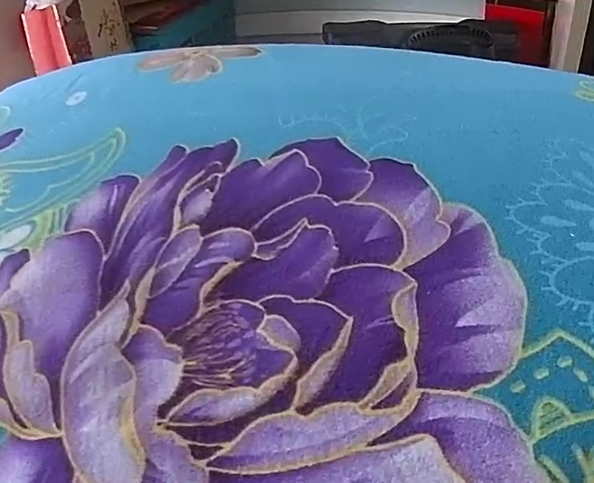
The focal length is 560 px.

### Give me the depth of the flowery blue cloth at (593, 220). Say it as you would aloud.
seven inches

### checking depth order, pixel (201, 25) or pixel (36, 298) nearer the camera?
pixel (36, 298)

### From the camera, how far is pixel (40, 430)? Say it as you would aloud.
six inches

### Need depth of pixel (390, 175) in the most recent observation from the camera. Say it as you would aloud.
eight inches

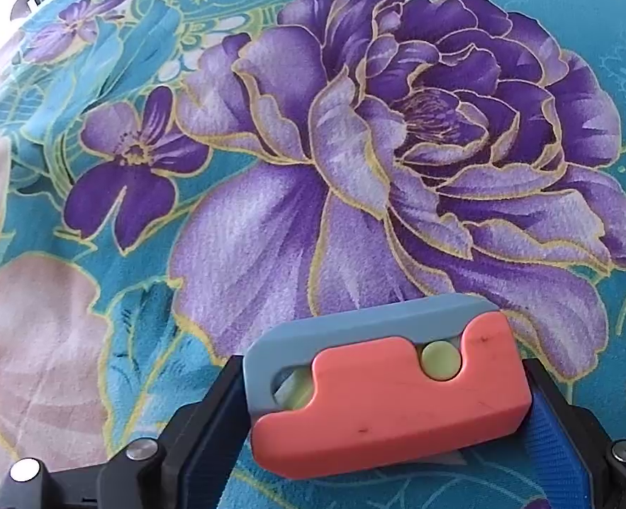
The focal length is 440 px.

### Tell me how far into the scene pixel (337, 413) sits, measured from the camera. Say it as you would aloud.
four inches

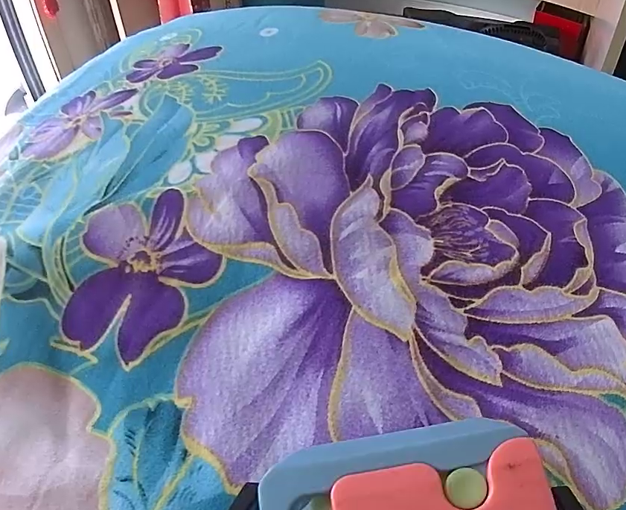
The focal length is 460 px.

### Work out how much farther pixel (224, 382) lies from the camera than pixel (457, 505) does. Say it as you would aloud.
two inches

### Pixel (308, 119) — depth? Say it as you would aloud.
nine inches

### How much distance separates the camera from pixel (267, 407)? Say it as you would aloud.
five inches

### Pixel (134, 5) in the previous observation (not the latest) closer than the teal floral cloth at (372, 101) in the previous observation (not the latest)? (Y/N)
N

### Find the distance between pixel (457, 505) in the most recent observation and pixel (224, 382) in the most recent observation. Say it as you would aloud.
three inches

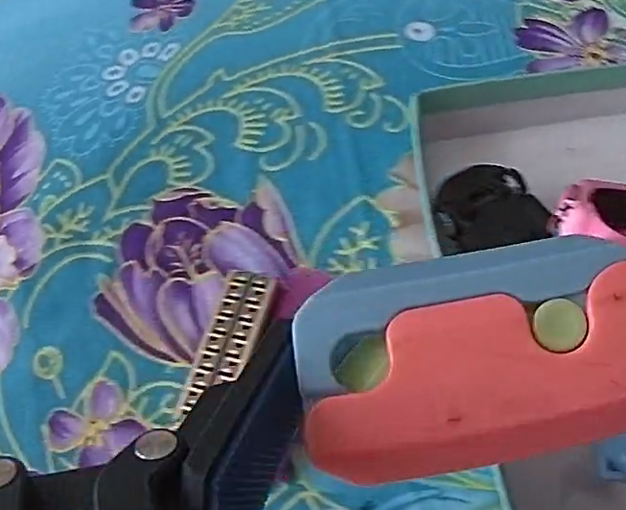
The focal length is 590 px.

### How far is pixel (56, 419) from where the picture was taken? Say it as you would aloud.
eight inches

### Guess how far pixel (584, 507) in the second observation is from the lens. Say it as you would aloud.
two inches

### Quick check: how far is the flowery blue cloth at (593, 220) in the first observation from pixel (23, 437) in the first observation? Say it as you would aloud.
seven inches

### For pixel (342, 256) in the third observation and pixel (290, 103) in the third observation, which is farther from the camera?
pixel (290, 103) in the third observation

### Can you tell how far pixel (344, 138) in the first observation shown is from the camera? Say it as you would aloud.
nine inches

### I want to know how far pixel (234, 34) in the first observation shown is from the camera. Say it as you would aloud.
sixty-three inches

